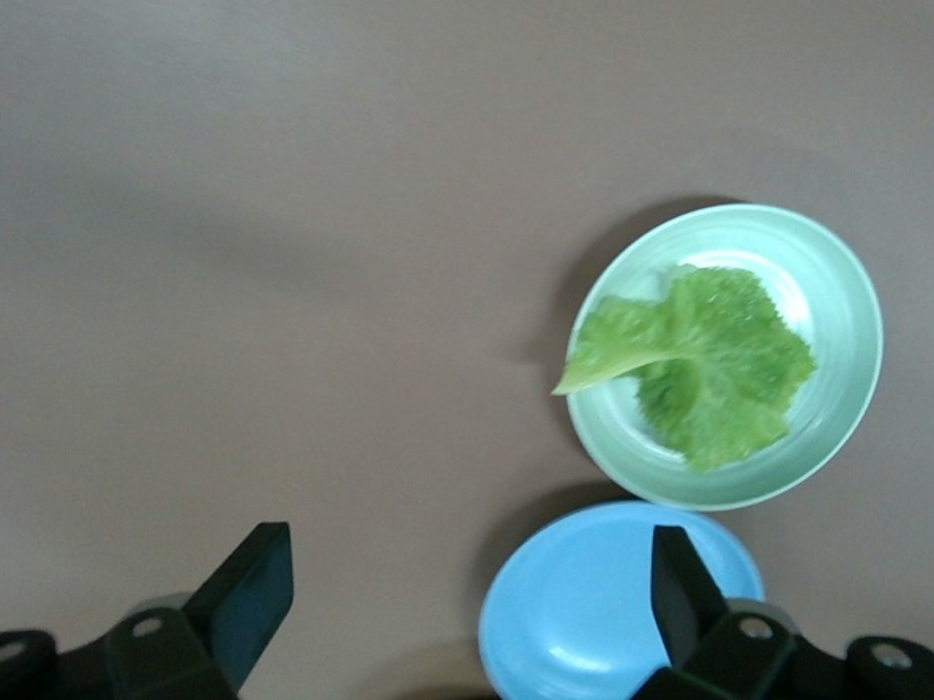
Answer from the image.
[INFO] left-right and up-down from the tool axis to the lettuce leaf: 136 mm to the right, then 26 mm up
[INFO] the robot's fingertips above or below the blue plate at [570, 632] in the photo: above
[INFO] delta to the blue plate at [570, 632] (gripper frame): 54 mm to the right, then 184 mm down, then 265 mm forward
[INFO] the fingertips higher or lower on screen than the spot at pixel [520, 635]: higher
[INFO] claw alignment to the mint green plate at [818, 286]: 202 mm to the right, then 69 mm up
